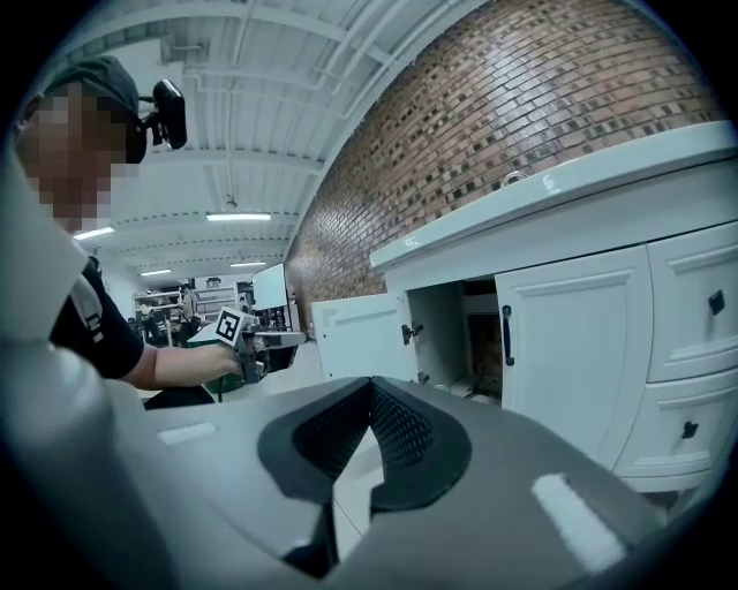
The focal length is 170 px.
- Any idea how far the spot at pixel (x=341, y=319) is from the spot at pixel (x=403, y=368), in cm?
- 24.5 cm
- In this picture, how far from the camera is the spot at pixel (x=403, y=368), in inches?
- 19.2 in
